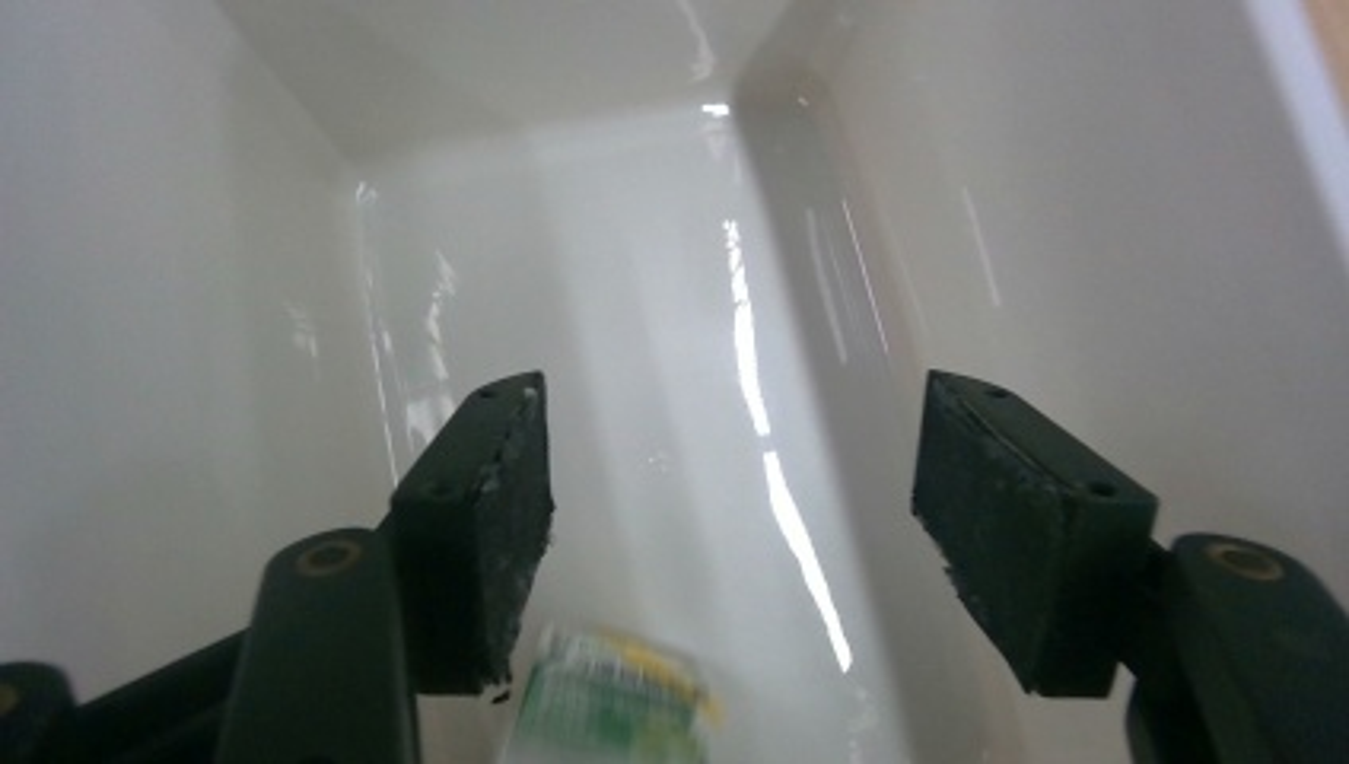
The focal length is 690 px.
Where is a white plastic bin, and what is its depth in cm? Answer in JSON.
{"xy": [192, 319], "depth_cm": 14.2}
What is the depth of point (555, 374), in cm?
20.8
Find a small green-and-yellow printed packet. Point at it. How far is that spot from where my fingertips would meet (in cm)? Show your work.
Where the fingertips would meet: at (728, 422), depth ≈ 11.2 cm
Small green-and-yellow printed packet: at (615, 701), depth ≈ 19.4 cm
Forward = object depth - fingertip depth = 19.4 - 11.2 = 8.2 cm
Right of the fingertips ≈ -2.5 cm
Down from the fingertips ≈ 8.4 cm
Total distance = √(forward² + right² + down²) = √(8.2² + (-2.5)² + 8.4²) = 12.0 cm
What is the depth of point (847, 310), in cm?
21.6
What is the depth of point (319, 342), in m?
0.18
